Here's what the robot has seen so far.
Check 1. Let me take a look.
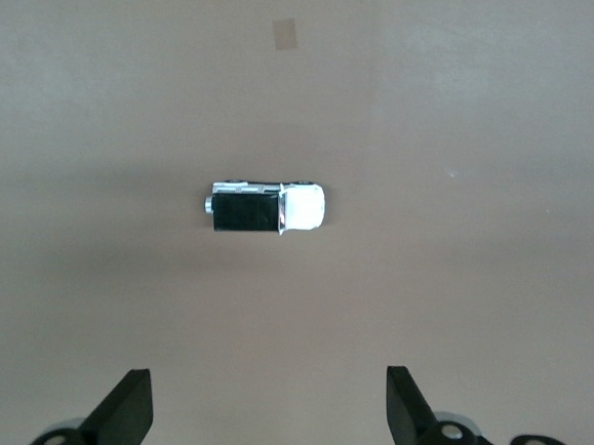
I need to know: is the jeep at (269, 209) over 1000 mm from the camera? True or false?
False.

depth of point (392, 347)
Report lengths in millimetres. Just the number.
530

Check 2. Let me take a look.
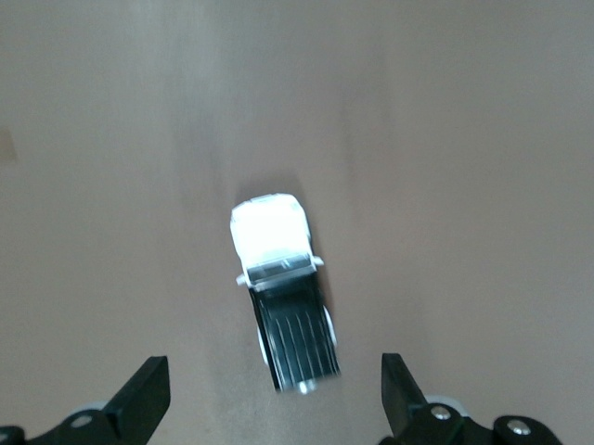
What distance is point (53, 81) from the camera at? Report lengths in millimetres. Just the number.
243

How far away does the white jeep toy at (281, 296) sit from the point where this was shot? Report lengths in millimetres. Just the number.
233

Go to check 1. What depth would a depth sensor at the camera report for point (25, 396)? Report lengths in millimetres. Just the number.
543

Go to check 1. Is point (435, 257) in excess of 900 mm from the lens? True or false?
False.

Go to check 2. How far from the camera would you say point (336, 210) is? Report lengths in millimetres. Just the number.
269

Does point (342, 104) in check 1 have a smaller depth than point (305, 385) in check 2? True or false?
False.

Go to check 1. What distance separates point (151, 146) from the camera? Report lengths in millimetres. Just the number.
451

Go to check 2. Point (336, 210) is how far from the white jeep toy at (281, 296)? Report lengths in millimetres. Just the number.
78

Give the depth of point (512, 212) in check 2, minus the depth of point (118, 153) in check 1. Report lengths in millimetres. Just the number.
-168

